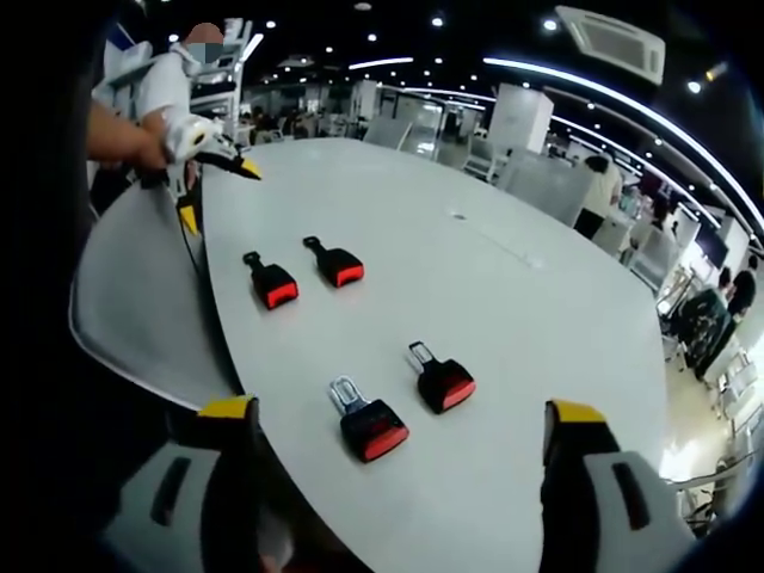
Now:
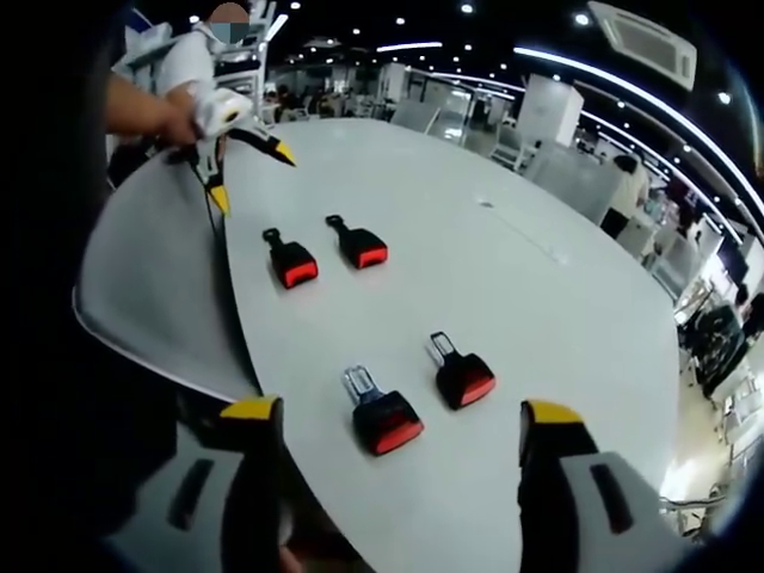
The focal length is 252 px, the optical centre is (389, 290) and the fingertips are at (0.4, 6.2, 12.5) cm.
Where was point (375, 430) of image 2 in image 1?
[362, 438]
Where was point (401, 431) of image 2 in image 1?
[387, 437]
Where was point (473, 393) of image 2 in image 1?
[454, 397]
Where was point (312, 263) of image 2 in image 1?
[292, 284]
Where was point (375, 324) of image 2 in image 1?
[355, 338]
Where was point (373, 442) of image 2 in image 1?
[361, 449]
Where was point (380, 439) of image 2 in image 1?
[367, 446]
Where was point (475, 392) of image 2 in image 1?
[456, 395]
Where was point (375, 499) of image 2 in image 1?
[368, 504]
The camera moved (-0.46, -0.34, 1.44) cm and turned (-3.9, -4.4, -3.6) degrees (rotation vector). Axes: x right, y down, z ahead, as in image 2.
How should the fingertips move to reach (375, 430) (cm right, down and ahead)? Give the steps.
In image 1: (362, 438)
Lens distortion: too large to triangulate
Depth ≈ 18.4 cm
Right of the camera ≈ -1.1 cm
Down from the camera ≈ 11.5 cm
From the fingertips = (right, down, depth) - fingertips = (-1.1, 11.5, 18.4) - (0.4, 6.2, 12.5) = (-1.5, 5.3, 5.9) cm
Between the fingers? no
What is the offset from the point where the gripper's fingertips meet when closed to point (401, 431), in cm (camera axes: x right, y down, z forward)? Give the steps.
In image 1: (387, 437)
Lens distortion: too large to triangulate
Depth ≈ 18.7 cm
Right of the camera ≈ 1.1 cm
Down from the camera ≈ 11.8 cm
From the fingertips = (right, down, depth) - fingertips = (1.1, 11.8, 18.7) - (0.4, 6.2, 12.5) = (0.7, 5.6, 6.2) cm
Between the fingers? no
